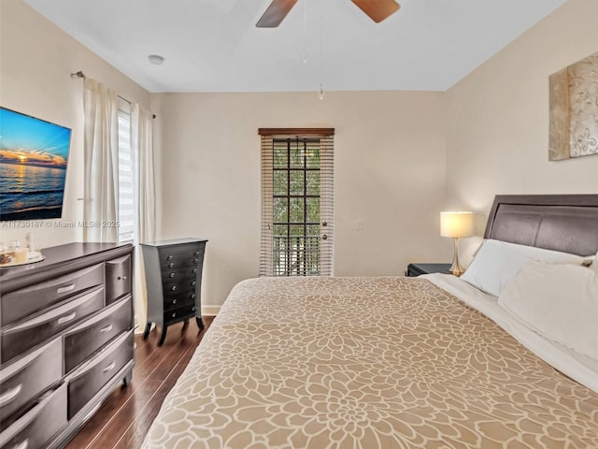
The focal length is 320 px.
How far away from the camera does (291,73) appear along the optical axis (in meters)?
3.18

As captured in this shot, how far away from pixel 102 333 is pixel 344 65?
287cm

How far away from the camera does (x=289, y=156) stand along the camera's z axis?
12.5ft

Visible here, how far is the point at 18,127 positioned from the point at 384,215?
3279 millimetres

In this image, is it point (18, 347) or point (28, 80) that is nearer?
point (18, 347)

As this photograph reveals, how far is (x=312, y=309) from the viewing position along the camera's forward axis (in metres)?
1.74

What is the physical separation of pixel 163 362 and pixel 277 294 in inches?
56.4

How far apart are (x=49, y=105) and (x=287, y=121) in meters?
2.23

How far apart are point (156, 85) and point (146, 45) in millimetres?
955

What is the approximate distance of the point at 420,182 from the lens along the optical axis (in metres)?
3.76

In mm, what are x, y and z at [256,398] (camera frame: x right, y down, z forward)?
(-124, 506, 946)

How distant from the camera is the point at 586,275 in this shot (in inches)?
54.9

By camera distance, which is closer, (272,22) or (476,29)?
(272,22)

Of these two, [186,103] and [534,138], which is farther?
[186,103]

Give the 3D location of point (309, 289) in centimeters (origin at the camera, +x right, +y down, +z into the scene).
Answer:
(7, 42, 212)

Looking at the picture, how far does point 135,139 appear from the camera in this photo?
3.27m

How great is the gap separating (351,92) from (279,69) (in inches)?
39.2

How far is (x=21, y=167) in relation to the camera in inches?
75.3

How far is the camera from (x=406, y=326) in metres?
1.48

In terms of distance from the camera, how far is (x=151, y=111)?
12.3 ft

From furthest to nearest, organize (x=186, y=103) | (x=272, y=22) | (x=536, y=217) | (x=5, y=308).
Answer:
1. (x=186, y=103)
2. (x=536, y=217)
3. (x=272, y=22)
4. (x=5, y=308)

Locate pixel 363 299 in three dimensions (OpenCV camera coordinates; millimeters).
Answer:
(381, 441, 1899)

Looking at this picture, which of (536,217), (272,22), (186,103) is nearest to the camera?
(272,22)
